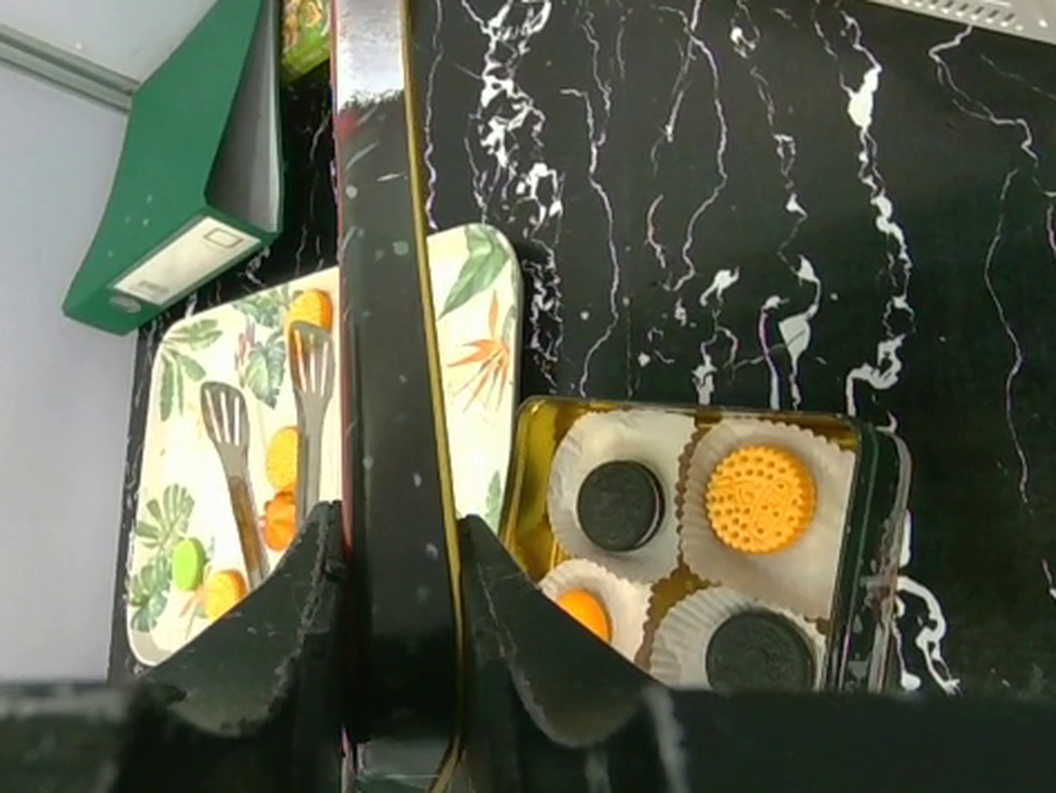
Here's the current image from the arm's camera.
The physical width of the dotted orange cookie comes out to 0.047 metres.
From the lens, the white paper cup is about 0.393 metres away.
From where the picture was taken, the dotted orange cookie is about 0.380 metres away.
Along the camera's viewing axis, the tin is 0.344 metres out.
